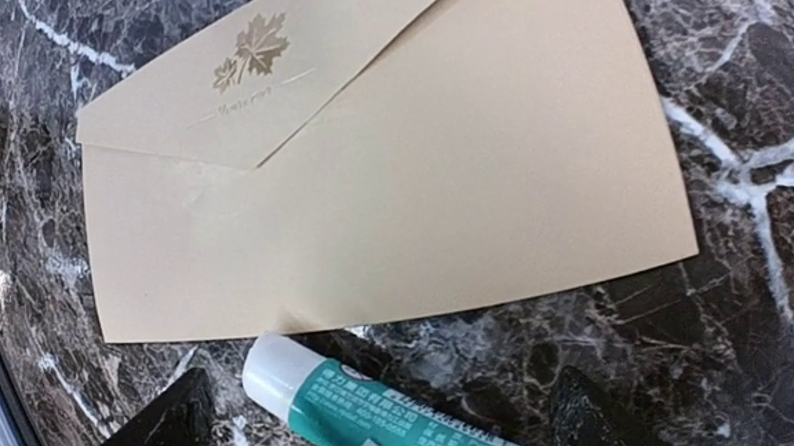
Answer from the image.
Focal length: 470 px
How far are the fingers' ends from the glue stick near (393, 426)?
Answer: 1.2 cm
